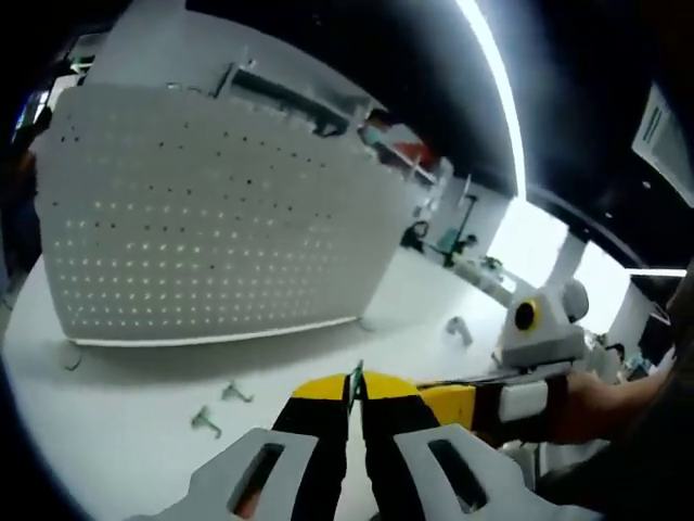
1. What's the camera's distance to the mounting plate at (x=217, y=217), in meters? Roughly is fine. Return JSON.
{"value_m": 0.26}
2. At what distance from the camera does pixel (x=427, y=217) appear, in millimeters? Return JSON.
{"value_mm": 4673}
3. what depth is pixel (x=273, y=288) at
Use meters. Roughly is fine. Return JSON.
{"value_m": 0.39}
